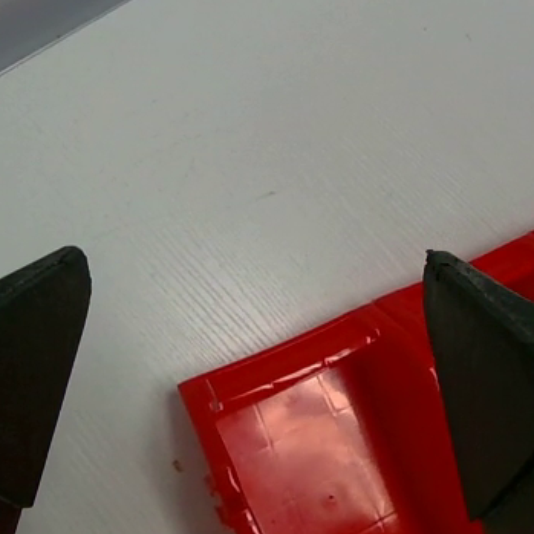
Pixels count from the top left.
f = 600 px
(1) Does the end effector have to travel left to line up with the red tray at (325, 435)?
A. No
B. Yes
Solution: A
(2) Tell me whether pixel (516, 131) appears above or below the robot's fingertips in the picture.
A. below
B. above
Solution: B
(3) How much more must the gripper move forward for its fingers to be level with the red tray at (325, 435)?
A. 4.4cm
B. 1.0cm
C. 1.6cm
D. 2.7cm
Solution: D
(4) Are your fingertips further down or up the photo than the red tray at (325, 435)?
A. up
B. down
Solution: A
